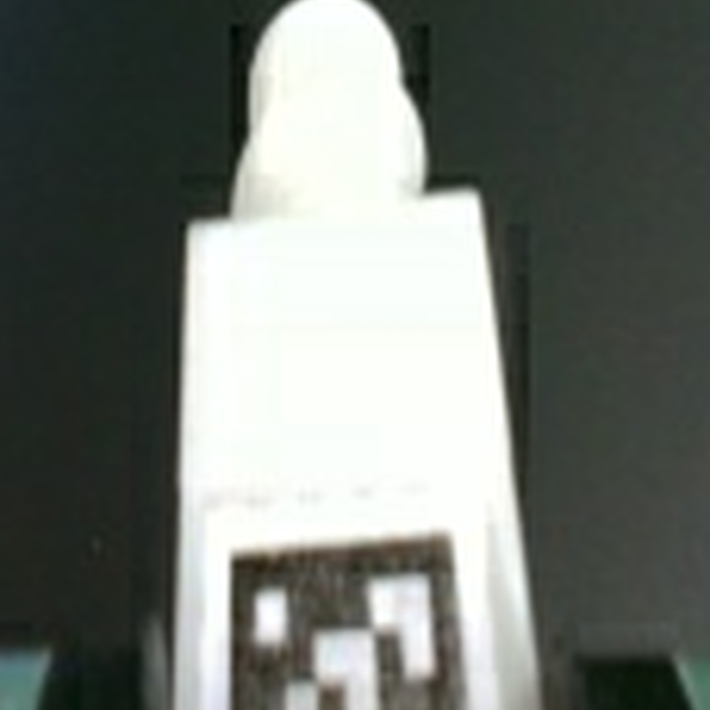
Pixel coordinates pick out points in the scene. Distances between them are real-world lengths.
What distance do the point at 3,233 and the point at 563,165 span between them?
0.139m

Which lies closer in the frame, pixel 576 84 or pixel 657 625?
pixel 657 625

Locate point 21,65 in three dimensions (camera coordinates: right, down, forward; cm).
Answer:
(-8.9, -4.4, 25.7)

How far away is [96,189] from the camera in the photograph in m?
0.242

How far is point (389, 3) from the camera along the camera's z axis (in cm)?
26.7

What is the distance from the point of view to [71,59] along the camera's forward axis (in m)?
0.258

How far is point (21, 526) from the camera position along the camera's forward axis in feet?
0.683

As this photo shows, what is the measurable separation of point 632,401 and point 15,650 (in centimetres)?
13.5

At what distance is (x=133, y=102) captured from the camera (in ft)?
0.828

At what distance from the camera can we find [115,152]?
9.69 inches

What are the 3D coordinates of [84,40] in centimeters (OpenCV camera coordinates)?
(-7.3, -4.8, 26.0)

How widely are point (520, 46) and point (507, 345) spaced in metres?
0.057

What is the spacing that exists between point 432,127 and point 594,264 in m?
0.044

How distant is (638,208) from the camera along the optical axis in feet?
0.798

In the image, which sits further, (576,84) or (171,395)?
(576,84)

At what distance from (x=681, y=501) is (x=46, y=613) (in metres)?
0.133

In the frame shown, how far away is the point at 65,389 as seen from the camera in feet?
0.724

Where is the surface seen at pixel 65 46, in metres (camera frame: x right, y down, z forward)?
(-0.078, -0.047, 0.259)

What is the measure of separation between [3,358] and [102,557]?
4.0 centimetres

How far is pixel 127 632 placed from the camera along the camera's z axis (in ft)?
0.659
